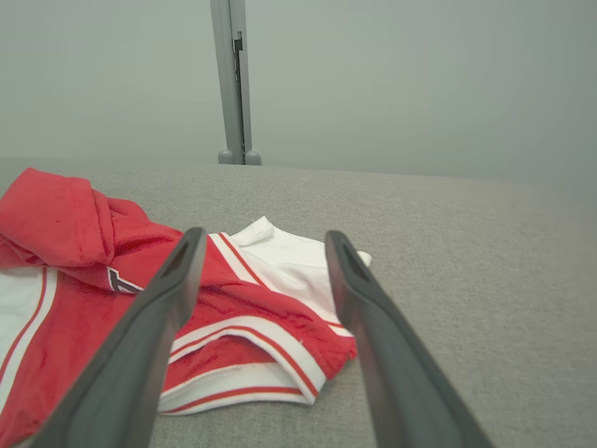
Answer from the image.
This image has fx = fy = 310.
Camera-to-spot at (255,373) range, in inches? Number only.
7.5
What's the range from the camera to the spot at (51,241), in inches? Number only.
8.0
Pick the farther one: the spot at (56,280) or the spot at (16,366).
spot at (56,280)
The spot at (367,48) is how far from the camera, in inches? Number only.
22.9
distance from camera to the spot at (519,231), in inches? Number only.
13.3
